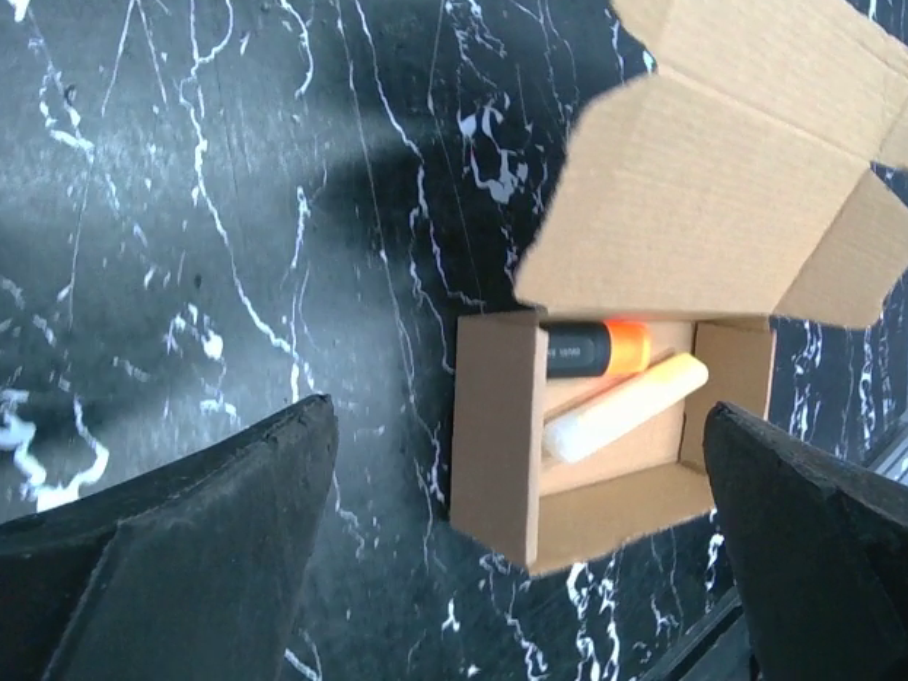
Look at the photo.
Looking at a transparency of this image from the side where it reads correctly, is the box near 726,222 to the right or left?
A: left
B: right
B

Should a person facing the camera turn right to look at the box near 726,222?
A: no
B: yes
A

